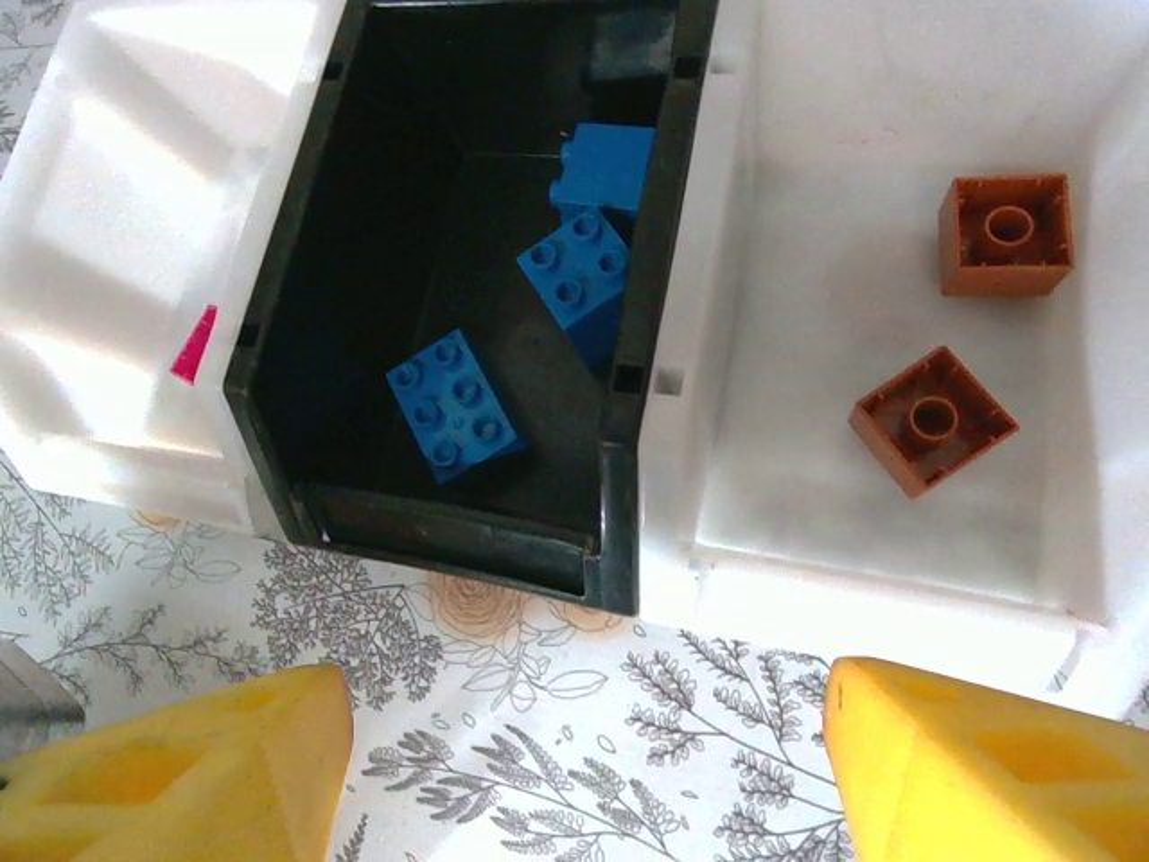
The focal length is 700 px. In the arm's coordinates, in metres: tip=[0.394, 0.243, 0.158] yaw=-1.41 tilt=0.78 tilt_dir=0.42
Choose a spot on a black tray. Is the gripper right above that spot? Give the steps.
Black tray: pixel (620, 485)
Spot straight below the gripper: (697, 670)
Error right in the picture ≈ -0.008 m
Error up in the picture ≈ 0.045 m
Picture right, in the arm's axes = (cos(yaw), sin(yaw)) = (cos(-1.41), sin(-1.41)) = (0.160, -0.987)
Picture up, in the arm's axes = (-sin(yaw), cos(yaw)) = (0.987, 0.160)
Move = error right × picture right + error up × picture up = -0.008 × (0.160, -0.987) + 0.045 × (0.987, 0.160) = (0.043, 0.015) m
New position = tip + move = (0.394, 0.243) + (0.043, 0.015) = (0.437, 0.258) m
Distance to move = √(0.043² + 0.015²) = 0.046 m
Lined up (within 0.02 m)? 0.046 ≥ 0.02, so no
